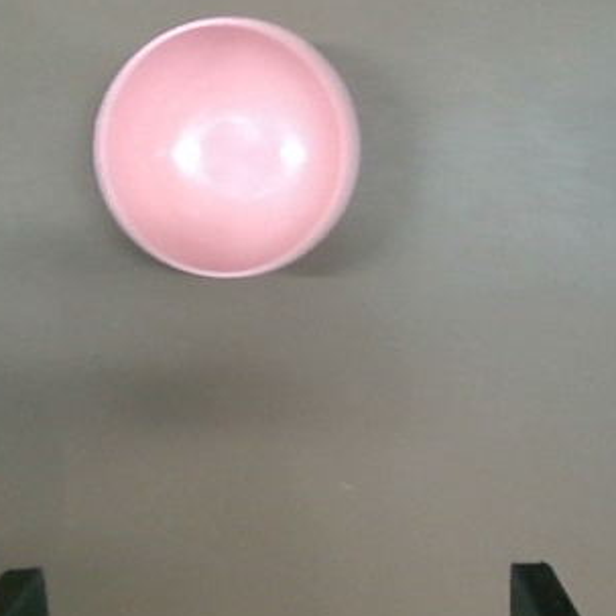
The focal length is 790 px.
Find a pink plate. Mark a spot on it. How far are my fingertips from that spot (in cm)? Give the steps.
Where the fingertips would meet: pixel (282, 576), depth ≈ 16.4 cm
Pink plate: pixel (228, 145), depth ≈ 45.3 cm
Forward = object depth - fingertip depth = 45.3 - 16.4 = 28.9 cm
Right of the fingertips ≈ -5.0 cm
Down from the fingertips ≈ -14.3 cm
Distance = √(forward² + right² + down²) = √(28.9² + (-5.0)² + (-14.3)²) = 32.6 cm
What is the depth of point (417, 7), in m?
0.46
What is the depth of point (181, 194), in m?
0.45
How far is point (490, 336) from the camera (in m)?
0.47
